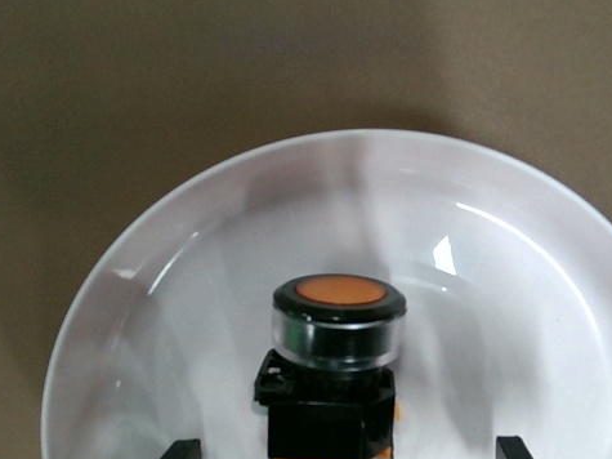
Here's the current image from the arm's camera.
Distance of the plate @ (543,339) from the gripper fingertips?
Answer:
approximately 7cm
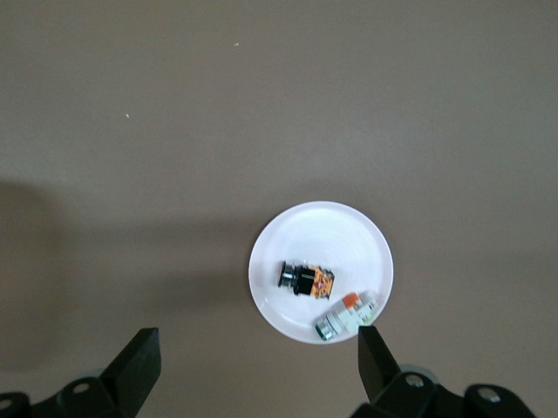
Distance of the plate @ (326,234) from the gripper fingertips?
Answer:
approximately 29cm
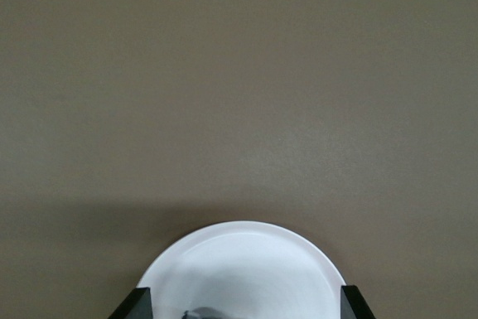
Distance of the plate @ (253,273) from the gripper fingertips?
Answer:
approximately 11cm
